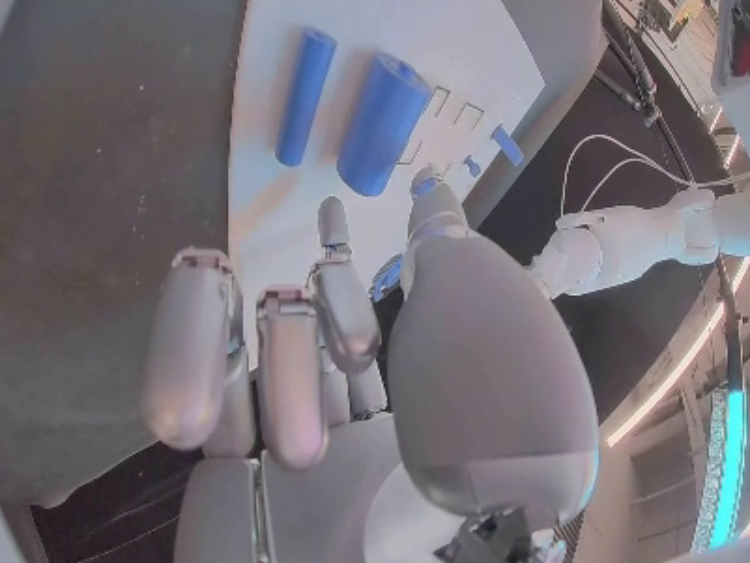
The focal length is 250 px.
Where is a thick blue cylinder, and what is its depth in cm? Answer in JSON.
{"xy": [317, 49], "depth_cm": 8.0}
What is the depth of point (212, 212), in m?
0.12
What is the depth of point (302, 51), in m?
0.08
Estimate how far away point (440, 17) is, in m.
0.12
